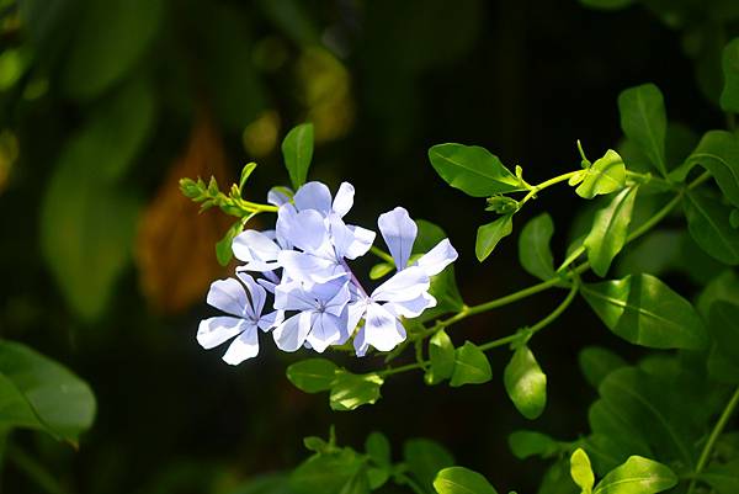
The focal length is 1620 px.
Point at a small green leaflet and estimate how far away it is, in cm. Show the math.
Position in the image: (647, 313)
Opposite edges: (583, 286), (706, 336)
Span in the image = sqrt((706 - 583)**2 + (336 - 286)**2) = 133 px
Actual span ~ 3.9 cm
Depth = focal length * actual span / span in the image = 1620 * 3.9 / 133 = 47.5 cm
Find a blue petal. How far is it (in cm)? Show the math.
Position in the image: (398, 234)
Opposite edges: (393, 210), (404, 267)
Span in the image = sqrt((404 - 393)**2 + (267 - 210)**2) = 58 px
Actual span ~ 1.6 cm
Depth = focal length * actual span / span in the image = 1620 * 1.6 / 58 = 44.7 cm
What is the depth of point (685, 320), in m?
0.465
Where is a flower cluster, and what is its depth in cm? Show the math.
Position in the image: (320, 279)
Opposite edges: (209, 303), (453, 249)
Span in the image = sqrt((453 - 209)**2 + (303 - 249)**2) = 250 px
Actual span ~ 6.7 cm
Depth = focal length * actual span / span in the image = 1620 * 6.7 / 250 = 43.4 cm
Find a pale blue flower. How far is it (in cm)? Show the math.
Position in the image: (237, 318)
Opposite edges: (227, 362), (246, 274)
Span in the image = sqrt((246 - 227)**2 + (362 - 274)**2) = 90 px
Actual span ~ 2.5 cm
Depth = focal length * actual span / span in the image = 1620 * 2.5 / 90 = 45.0 cm
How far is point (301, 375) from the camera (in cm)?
47.1
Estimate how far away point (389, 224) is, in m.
0.440
